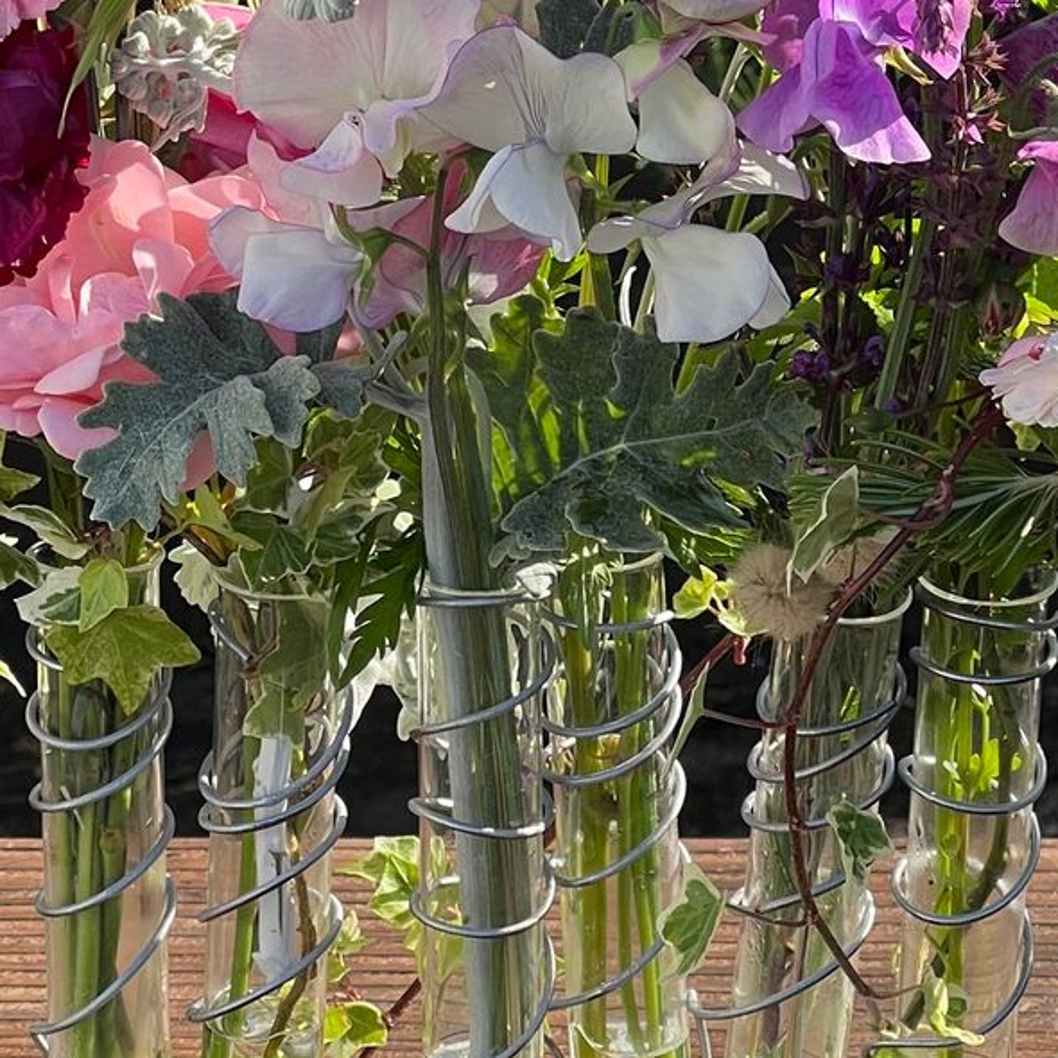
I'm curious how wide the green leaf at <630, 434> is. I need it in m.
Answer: 0.055 meters
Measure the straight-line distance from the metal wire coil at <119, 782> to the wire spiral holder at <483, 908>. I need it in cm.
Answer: 7.3 centimeters
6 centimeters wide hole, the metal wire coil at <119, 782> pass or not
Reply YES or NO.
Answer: YES
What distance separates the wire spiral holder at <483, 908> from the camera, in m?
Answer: 0.923 meters
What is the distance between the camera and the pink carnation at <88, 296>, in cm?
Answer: 87.1 centimeters
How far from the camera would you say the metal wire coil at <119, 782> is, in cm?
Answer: 93.0 centimeters
